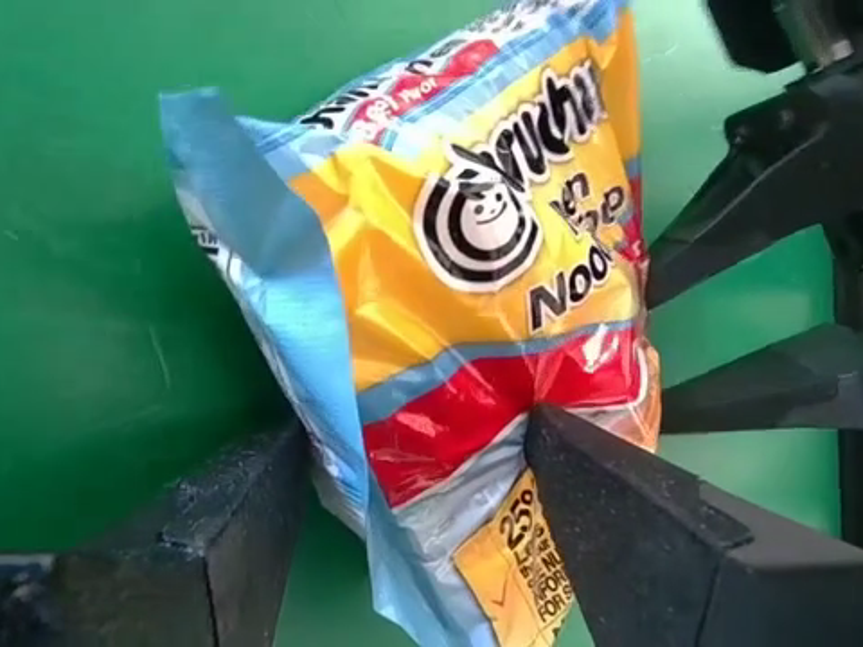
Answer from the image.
[INFO] lateral and vertical end effector move to the Beef-flavor Maruchan packet: 0.1 inches to the left, 1.6 inches up
